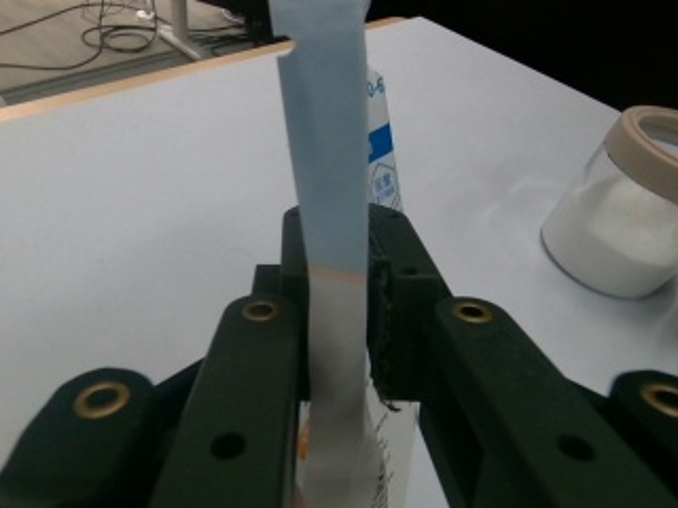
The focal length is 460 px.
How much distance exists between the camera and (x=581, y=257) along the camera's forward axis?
29.9 cm

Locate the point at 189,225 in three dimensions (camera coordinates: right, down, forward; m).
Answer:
(-0.091, -0.017, 0.273)

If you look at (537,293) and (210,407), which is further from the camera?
(537,293)

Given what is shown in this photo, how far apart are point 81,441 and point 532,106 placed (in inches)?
20.46

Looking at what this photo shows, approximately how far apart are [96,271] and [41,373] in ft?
0.200

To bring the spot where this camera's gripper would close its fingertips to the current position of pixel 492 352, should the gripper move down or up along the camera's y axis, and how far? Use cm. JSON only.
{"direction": "down", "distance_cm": 1.9}

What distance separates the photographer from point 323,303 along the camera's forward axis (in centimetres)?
7.9

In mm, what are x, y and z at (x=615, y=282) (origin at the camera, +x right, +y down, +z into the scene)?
(171, 18, 296)

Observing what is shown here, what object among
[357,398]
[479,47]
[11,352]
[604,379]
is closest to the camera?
[357,398]

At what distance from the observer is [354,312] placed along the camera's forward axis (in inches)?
3.14

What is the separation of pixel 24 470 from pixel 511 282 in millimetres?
287

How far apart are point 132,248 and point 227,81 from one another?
0.214 meters

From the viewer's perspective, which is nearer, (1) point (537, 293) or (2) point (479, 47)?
(1) point (537, 293)

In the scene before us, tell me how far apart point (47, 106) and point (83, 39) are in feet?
5.744

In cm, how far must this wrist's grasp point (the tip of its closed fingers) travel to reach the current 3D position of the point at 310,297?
3.1

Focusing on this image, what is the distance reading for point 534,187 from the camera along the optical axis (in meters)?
0.377

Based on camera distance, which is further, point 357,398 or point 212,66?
point 212,66

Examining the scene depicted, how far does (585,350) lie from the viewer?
270 millimetres

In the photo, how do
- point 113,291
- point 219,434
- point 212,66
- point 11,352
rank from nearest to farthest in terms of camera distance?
point 219,434
point 11,352
point 113,291
point 212,66

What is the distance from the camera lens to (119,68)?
1.653 metres

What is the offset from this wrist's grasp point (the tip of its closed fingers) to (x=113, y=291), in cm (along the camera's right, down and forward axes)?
(-11.5, 2.4, 12.3)

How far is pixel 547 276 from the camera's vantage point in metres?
0.307

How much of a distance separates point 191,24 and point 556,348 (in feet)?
7.201

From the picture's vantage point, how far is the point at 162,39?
6.119 feet

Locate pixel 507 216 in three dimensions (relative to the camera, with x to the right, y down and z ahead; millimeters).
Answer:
(122, -27, 343)

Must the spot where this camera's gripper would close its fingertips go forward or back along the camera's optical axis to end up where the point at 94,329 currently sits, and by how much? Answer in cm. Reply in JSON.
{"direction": "forward", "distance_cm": 10.6}

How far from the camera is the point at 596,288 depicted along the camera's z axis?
11.94 inches
